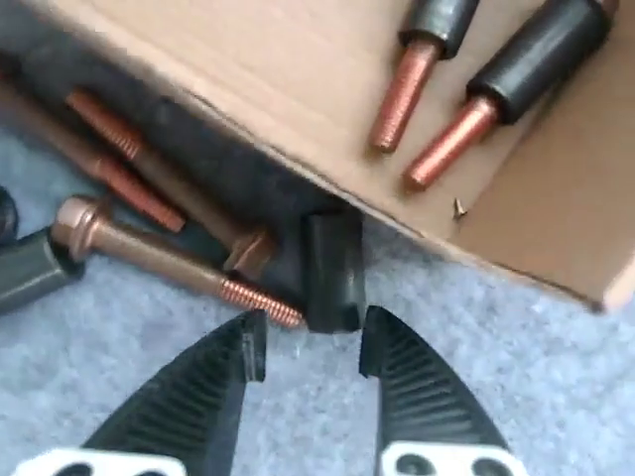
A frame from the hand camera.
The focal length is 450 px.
the sleeve at pixel (333, 273) distance from viewpoint (cm)	12.6
d(the cardboard box at pixel (219, 68), the surface at (201, 164)) (cm)	2.9
dist the surface at (414, 105) to the sleeve at pixel (333, 273) (cm)	5.3
the cardboard box at pixel (219, 68) depth (from camera) (cm)	13.3
the bolt at pixel (159, 253) camera range (cm)	13.0
